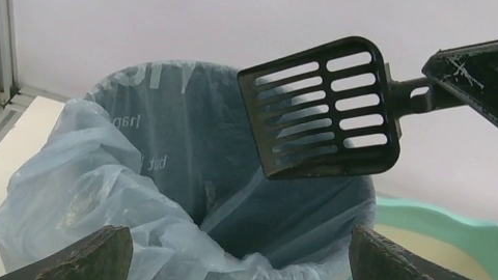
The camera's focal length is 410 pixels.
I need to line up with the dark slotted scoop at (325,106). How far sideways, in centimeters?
right: 6.6 centimeters

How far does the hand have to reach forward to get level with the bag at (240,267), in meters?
roughly 0.031 meters

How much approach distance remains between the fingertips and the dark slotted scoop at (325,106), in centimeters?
roughly 17.0 centimeters

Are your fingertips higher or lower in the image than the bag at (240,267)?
higher

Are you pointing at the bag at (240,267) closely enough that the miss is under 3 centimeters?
no

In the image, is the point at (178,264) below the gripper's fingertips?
yes

